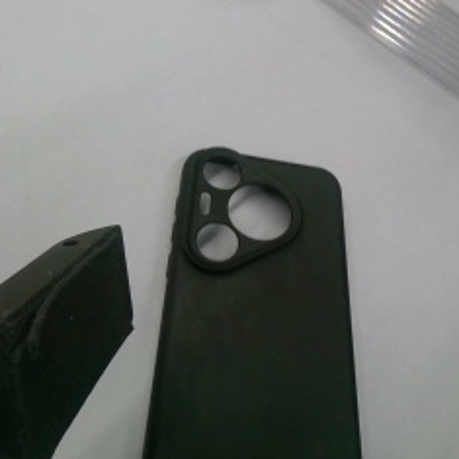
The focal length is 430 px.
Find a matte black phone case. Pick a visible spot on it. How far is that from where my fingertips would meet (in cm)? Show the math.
Where the fingertips would meet: pixel (328, 242), depth ≈ 11.2 cm
Matte black phone case: pixel (254, 399), depth ≈ 15.5 cm
Ahead = object depth - fingertip depth = 15.5 - 11.2 = 4.3 cm
Right of the fingertips ≈ -2.3 cm
Down from the fingertips ≈ 5.8 cm
Total distance = sqrt(ahead^2 + right^2 + down^2) = sqrt(4.3^2 + (-2.3)^2 + 5.8^2) = 7.6 cm
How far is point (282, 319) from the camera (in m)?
0.17
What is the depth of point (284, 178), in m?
0.20
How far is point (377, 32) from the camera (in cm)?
29.7
